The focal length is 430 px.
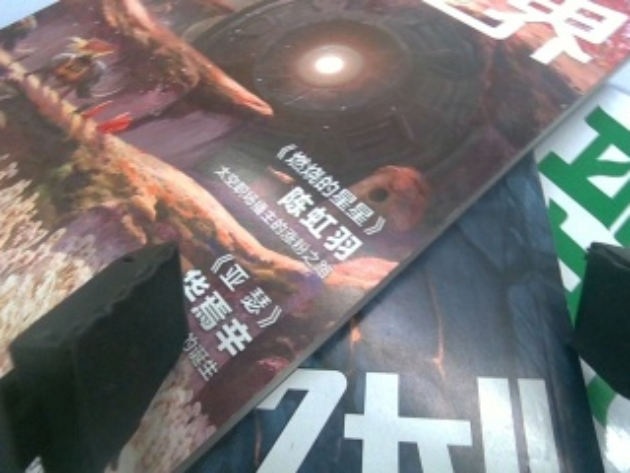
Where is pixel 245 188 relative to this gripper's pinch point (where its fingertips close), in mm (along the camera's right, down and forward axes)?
(-36, -20, 10)

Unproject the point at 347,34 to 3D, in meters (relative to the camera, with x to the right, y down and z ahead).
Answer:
(0.012, -0.072, 0.151)

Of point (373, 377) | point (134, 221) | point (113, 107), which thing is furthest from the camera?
point (113, 107)

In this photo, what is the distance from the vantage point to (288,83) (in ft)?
0.465

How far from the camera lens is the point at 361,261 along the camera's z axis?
0.106 metres

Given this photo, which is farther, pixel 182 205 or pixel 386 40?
pixel 386 40

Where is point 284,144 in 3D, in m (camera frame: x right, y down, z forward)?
(-0.009, -0.027, 0.128)

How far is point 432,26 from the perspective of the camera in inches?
5.81

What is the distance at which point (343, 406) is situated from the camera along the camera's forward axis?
0.093 metres

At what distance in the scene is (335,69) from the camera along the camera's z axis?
142 mm

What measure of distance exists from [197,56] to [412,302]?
11.5 cm

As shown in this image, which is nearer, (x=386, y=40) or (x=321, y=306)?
(x=321, y=306)

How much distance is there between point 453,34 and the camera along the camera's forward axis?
0.144m

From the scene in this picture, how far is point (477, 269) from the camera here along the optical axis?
0.105 meters

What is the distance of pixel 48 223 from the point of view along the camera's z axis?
0.410 ft

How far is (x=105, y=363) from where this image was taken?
64 millimetres

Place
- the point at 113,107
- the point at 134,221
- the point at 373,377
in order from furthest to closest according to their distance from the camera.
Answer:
the point at 113,107 → the point at 134,221 → the point at 373,377

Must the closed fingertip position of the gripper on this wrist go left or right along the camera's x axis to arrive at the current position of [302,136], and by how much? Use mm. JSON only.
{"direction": "left", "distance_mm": 20}

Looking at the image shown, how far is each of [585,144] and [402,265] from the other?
78mm

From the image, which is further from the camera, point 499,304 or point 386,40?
point 386,40

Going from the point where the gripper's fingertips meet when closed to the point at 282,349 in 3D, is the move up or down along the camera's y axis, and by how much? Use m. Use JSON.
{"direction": "down", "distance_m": 0.019}

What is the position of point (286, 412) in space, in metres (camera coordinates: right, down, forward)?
(-0.006, 0.038, 0.094)

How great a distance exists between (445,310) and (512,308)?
0.052 feet

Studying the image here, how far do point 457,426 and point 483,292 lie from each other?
3.2cm

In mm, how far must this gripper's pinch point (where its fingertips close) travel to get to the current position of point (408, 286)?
11

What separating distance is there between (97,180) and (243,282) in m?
0.059

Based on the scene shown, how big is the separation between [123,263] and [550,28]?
0.150 metres
